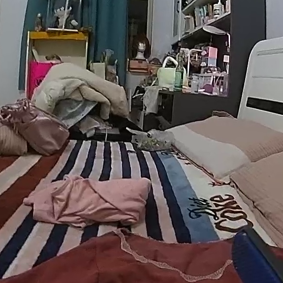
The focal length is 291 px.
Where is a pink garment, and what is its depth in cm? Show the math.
Location: (91, 200)
Edge pixels: (23, 200), (146, 203)
Apparent span = sqrt((146 - 23)**2 + (203 - 200)**2) = 123 px
True span ~ 30.3 cm
Depth = focal length * true span / apparent span = 291 * 30.3 / 123 = 71.7 cm
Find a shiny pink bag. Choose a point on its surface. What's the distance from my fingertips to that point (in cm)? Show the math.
Where the fingertips would meet: at (109, 222), depth ~ 13.1 cm
Shiny pink bag: at (34, 125), depth ~ 110.7 cm
Ahead = object depth - fingertip depth = 110.7 - 13.1 = 97.6 cm
Right of the fingertips ~ -29.5 cm
Down from the fingertips ~ -11.9 cm
Total distance = sqrt(ahead**2 + right**2 + down**2) = sqrt(97.6**2 + (-29.5)**2 + (-11.9)**2) = 102.7 cm
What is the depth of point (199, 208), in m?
0.737
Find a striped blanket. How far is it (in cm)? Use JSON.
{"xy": [18, 200], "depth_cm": 72.4}
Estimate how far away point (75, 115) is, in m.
1.950
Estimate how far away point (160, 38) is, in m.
3.013
